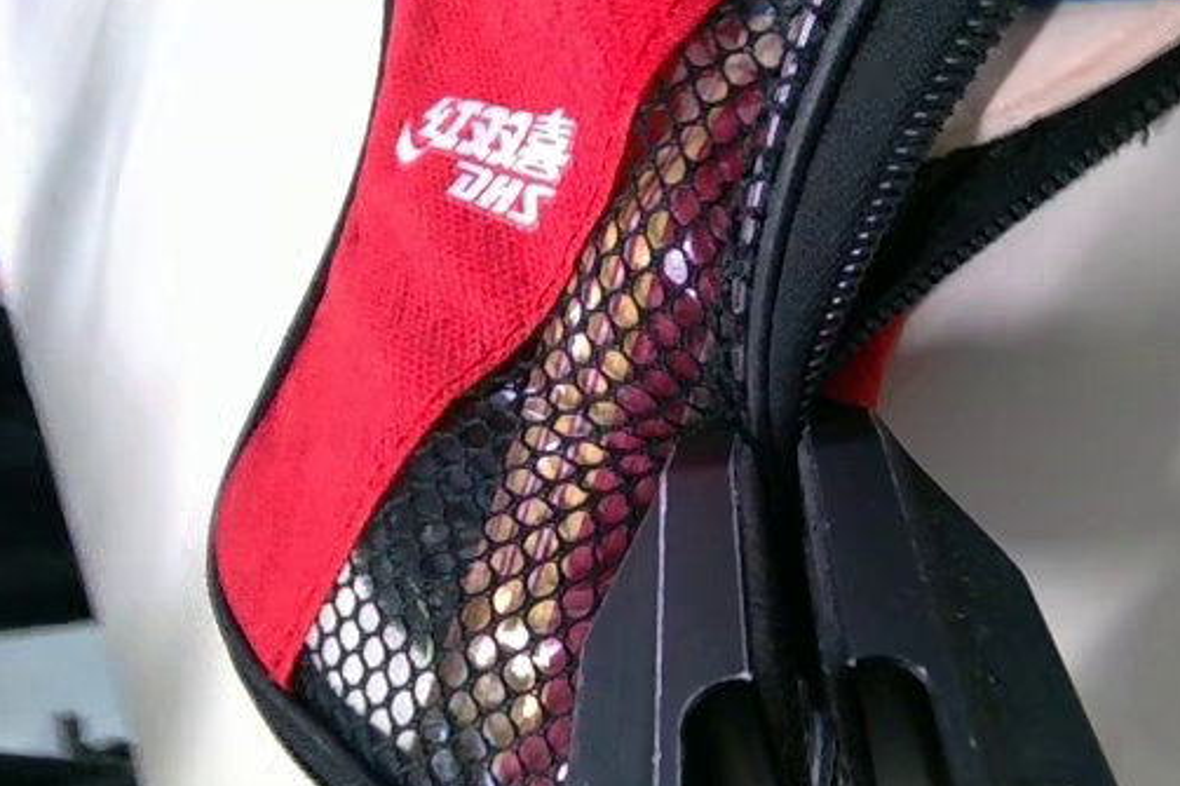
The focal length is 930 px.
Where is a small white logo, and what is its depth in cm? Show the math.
Pixel: (510, 153)
Edges: (462, 200), (503, 105)
Size in pixels = √((503 − 462)² + (200 − 105)²) = 103 px
Physical size ≈ 1.3 cm
Distance from the camera = focal length × physical size ÷ size in pixels = 930 × 1.3 ÷ 103 = 11.7 cm
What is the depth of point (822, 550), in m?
0.071
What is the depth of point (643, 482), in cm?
10.0
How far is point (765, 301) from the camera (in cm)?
8.8
